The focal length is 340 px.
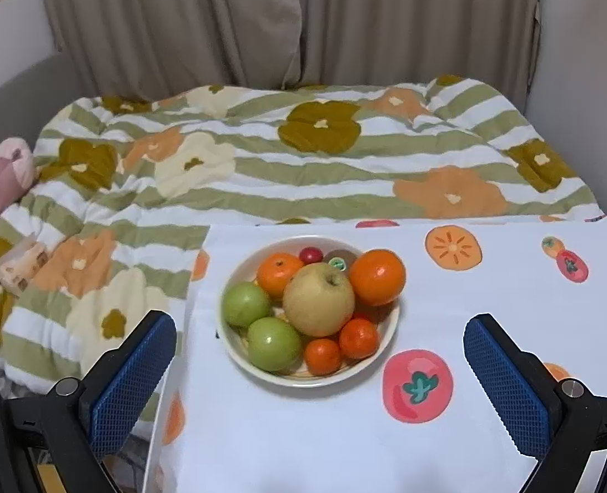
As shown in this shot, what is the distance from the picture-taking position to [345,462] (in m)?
0.271

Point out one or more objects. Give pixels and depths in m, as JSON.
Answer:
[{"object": "counter", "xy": [313, 459], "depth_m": 0.277}]

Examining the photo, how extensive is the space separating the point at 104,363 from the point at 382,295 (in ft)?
0.925

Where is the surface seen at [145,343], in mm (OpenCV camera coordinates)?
(-48, 30, 94)

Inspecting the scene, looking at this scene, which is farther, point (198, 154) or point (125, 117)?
point (125, 117)

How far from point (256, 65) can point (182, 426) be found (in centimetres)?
122.2

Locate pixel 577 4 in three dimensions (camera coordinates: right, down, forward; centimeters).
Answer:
(97.7, -84.5, 68.0)

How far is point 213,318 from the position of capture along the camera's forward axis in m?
0.392

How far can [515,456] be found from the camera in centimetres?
24.2

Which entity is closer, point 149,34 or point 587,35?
point 587,35

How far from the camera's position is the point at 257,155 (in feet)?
3.055

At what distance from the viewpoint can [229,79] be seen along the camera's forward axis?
1.264m

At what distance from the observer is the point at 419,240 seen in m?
0.454

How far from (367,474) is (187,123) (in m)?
1.128

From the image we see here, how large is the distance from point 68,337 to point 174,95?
1.175 meters

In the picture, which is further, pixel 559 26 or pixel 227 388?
pixel 559 26

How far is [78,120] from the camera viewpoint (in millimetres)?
1001

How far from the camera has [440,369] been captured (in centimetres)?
32.6
